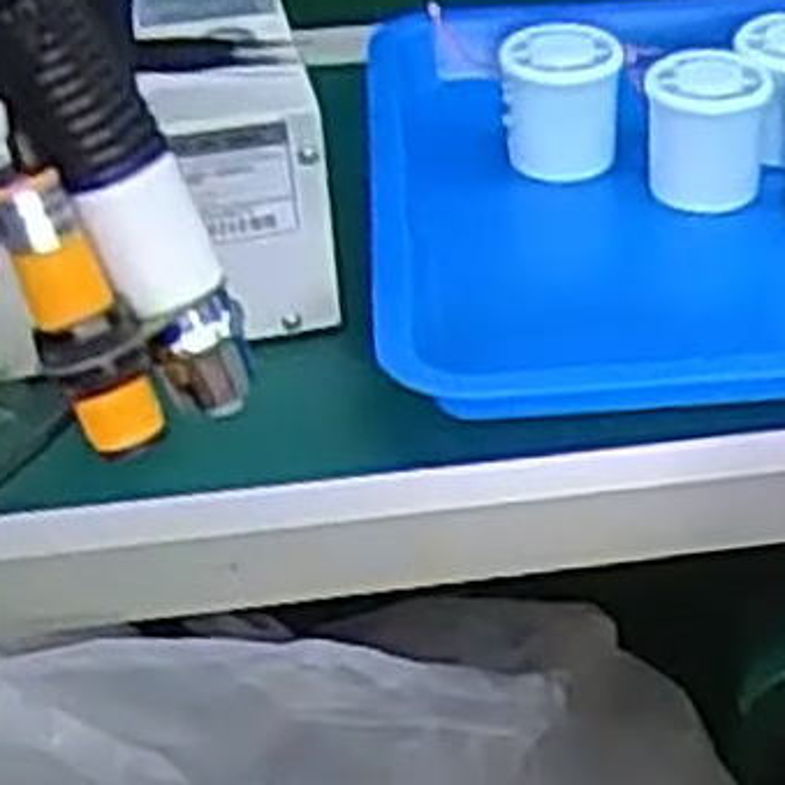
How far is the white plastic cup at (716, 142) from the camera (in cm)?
77.5
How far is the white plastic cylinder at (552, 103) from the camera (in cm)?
79.7
